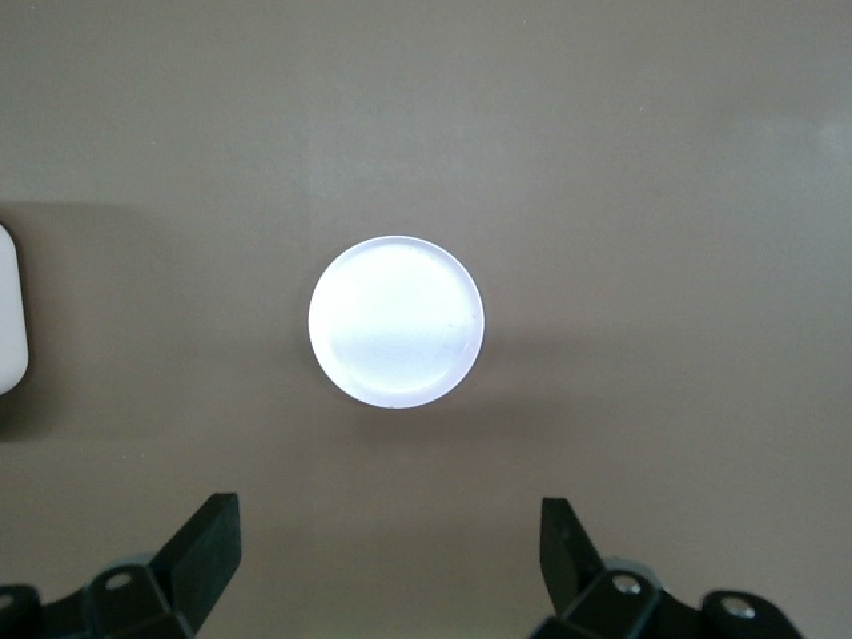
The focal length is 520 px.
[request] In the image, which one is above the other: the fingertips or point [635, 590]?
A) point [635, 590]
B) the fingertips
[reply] B)
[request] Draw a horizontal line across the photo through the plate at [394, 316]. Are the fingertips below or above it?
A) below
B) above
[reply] A)
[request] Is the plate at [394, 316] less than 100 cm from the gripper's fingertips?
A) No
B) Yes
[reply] B)
